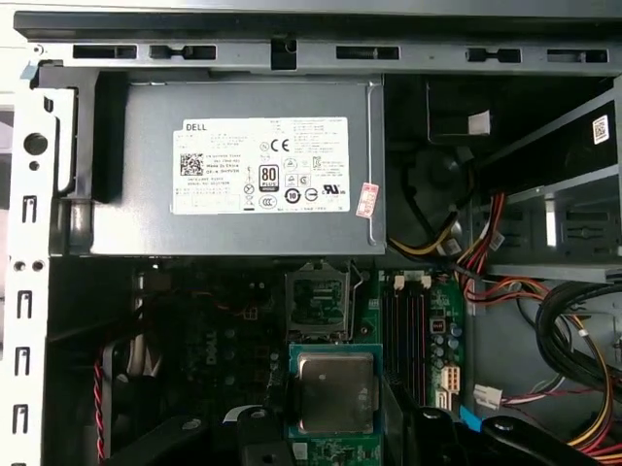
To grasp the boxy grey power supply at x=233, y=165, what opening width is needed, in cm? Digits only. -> 7.9
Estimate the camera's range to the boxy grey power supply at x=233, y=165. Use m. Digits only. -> 0.169
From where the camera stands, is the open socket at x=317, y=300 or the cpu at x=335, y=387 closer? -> cpu
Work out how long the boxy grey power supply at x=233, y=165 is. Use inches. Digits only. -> 4.5
